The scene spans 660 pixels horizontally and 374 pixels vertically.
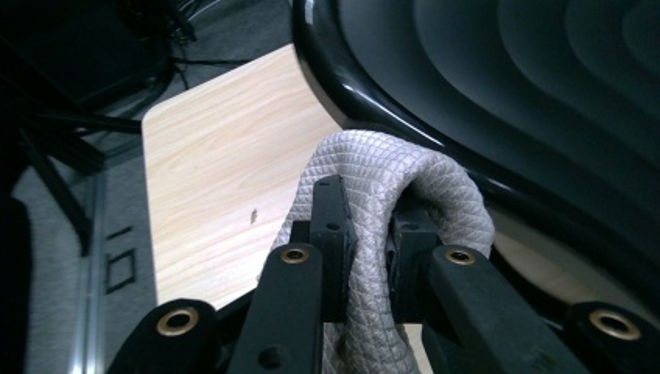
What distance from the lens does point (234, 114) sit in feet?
1.33

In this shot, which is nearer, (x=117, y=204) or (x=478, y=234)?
(x=478, y=234)

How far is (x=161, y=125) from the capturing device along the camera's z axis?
424 mm

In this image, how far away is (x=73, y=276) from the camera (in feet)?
3.60

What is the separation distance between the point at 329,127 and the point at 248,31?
1.35 metres

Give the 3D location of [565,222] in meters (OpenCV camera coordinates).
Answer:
(0.081, 0.012, 0.114)

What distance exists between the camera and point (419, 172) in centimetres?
8.9

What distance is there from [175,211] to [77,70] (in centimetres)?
127.2

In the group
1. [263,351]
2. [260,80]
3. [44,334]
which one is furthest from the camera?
[44,334]

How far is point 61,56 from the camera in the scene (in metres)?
1.19

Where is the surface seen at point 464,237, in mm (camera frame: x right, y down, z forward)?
(39, 14, 95)

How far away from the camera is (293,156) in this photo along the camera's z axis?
0.36m

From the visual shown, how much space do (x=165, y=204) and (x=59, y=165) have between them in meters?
1.32

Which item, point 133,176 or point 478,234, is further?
point 133,176

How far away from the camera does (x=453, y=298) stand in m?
0.06

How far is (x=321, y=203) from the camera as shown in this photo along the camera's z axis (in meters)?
0.09

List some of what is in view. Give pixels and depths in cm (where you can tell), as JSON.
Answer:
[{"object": "grey quilted cloth", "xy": [374, 179], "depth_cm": 9.1}, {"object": "black wavy tray", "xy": [544, 94]}]

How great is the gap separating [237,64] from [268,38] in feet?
0.61
